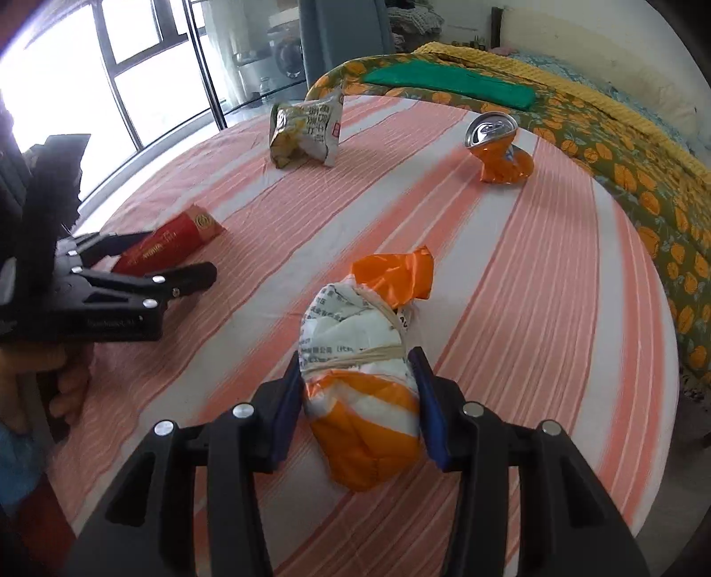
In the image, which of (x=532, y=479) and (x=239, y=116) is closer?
(x=532, y=479)

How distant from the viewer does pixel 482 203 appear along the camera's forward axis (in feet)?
0.631

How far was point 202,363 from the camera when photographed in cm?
13.3

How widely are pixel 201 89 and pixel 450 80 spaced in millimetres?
3121

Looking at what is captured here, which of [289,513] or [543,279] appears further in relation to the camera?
[543,279]

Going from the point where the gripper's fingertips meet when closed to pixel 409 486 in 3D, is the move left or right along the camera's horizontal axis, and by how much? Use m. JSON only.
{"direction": "right", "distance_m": 0.021}

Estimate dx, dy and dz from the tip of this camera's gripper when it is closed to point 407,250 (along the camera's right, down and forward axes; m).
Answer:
(0.031, -0.063, 0.037)

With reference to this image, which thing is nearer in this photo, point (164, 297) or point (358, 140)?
point (164, 297)

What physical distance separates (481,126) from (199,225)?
25.1cm

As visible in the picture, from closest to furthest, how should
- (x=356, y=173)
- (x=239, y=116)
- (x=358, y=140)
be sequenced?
(x=356, y=173) → (x=358, y=140) → (x=239, y=116)

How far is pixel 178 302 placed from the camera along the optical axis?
6.31 inches

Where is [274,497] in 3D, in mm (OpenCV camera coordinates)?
(-36, 90, 92)

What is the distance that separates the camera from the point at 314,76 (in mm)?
1296

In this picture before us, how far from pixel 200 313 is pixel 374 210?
0.140m

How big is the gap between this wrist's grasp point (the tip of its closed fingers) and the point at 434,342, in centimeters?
4.0

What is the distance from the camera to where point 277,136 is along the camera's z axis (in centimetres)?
22.5

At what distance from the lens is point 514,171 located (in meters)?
0.190

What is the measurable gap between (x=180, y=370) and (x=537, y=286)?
8.63 inches

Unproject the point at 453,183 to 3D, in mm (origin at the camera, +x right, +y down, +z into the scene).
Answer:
(83, -94, 210)

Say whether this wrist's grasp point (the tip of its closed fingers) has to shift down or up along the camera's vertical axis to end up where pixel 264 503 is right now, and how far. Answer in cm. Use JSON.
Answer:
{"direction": "down", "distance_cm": 5.7}

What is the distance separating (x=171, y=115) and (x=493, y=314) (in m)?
3.363

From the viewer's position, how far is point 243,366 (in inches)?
5.14

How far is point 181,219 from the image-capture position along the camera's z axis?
170mm

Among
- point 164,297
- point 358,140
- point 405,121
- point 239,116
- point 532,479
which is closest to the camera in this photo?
point 532,479

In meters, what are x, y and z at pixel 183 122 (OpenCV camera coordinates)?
(-1.871, -1.861, 2.095)

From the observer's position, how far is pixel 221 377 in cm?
12.7

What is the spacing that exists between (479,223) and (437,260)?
0.170ft
